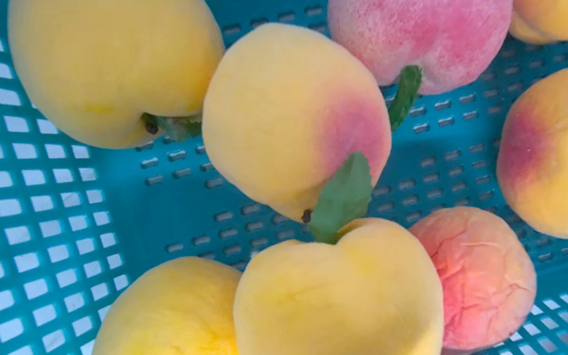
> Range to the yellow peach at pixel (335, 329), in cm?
Approx. 10.6 centimetres.
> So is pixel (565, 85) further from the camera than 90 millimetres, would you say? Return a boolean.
True
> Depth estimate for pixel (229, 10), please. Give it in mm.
Approx. 210 millimetres.
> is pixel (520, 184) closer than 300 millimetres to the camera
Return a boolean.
True
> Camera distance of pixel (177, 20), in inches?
Approx. 6.0 inches.
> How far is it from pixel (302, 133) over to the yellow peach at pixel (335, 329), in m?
Approx. 0.065 metres.
